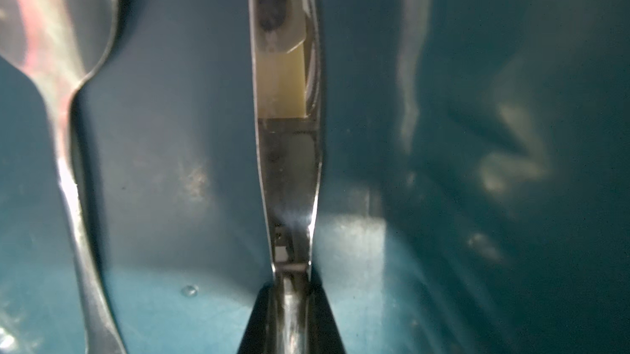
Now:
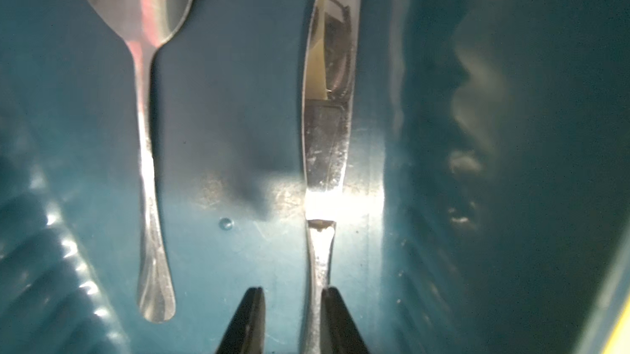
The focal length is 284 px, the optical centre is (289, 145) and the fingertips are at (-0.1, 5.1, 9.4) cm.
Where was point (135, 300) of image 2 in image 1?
out of view
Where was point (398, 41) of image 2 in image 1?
[409, 77]
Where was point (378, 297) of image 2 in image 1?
out of view
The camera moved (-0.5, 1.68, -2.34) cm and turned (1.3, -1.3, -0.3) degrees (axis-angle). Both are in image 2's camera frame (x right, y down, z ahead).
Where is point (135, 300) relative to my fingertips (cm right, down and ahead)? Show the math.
Match in image 1: out of view, so can't triangulate
Depth by eye ~ 13.3 cm
Right of the camera ~ -7.2 cm
Down from the camera ~ 6.8 cm
From the fingertips = (right, down, depth) - fingertips = (-7.2, 6.8, 13.3) - (-0.1, 5.1, 9.4) = (-7.1, 1.7, 3.9) cm
If I closed now, would that point be between the fingertips? no
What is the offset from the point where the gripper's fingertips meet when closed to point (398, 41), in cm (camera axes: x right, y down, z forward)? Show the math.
Match in image 1: (409, 77)
Lens distortion: small, but non-square pixels can throw off triangulation
Depth by eye ~ 9.1 cm
Right of the camera ~ 3.5 cm
Down from the camera ~ -3.1 cm
From the fingertips = (right, down, depth) - fingertips = (3.5, -3.1, 9.1) - (-0.1, 5.1, 9.4) = (3.6, -8.2, -0.3) cm
If I closed now, would that point be between the fingertips? no
